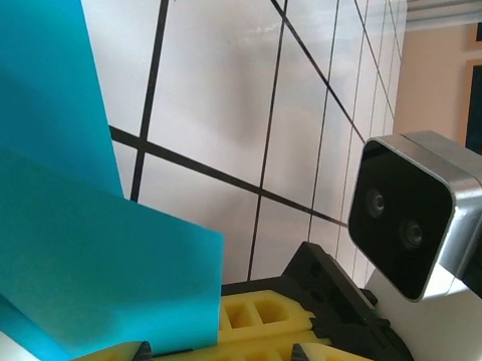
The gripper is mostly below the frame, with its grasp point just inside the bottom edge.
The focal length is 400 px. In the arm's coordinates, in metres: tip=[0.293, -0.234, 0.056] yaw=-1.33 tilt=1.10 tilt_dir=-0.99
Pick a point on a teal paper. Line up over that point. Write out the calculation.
Teal paper: pixel (91, 269)
Spot straight below the gripper: (80, 320)
Gap right in the picture ~ -0.011 m (as if seen from straight overhead; perspective puts the point's pixel right of the landing spot)
Gap up in the picture ~ 0.020 m
Picture right, in the arm's axes = (cos(yaw), sin(yaw)) = (cos(-1.33), sin(-1.33)) = (0.238, -0.971)
Picture up, in the arm's axes = (-sin(yaw), cos(yaw)) = (0.971, 0.238)
Move = gap right * picture right + gap up * picture up = -0.011 * (0.238, -0.971) + 0.020 * (0.971, 0.238) = (0.017, 0.015) m
Goal = tip + move = (0.293, -0.234) + (0.017, 0.015) = (0.310, -0.219) m
Length of the move = sqrt(0.017**2 + 0.015**2) = 0.023 m
Lined up before moving (within 0.02 m)? 0.023 >= 0.02, so no
